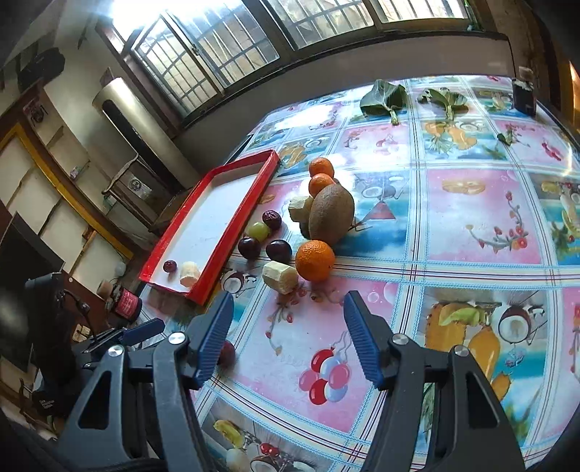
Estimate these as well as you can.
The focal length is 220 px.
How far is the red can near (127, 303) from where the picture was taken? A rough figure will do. 0.30 m
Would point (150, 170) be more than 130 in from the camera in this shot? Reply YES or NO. NO
